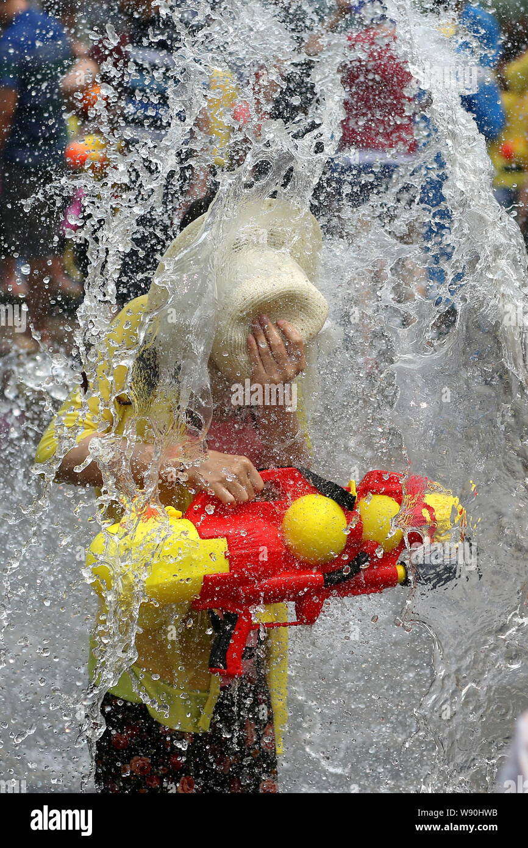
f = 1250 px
Input: From this vantage point, how far off is the red water gun? A rough figure will do. Write numbers in words.
Output: one hundred eighty-nine centimetres
Input: The straw hat at 261,276: how wide? A rough figure will do. Write numbers in words.
Output: twenty-nine centimetres
Input: In this picture, how far from the camera is the yellow raincoat? A rough figure will do. Write numbers in words.
Output: one hundred ninety-nine centimetres
